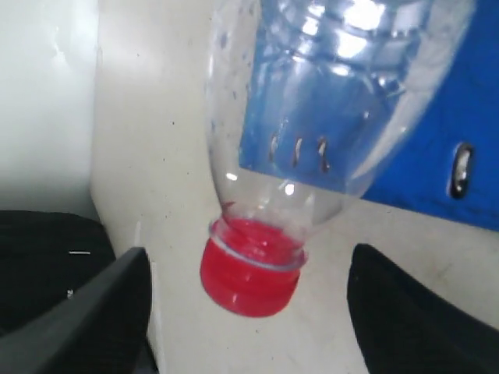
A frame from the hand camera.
Q: The bottle seen at 320,86: nearer than 0.2 m to the end effector's fingertips? Write 1 for yes and 0 for no.
A: 1
Q: What's the camera depth reading for the red cap seen at 245,284? Use m. Just the number.
A: 0.109
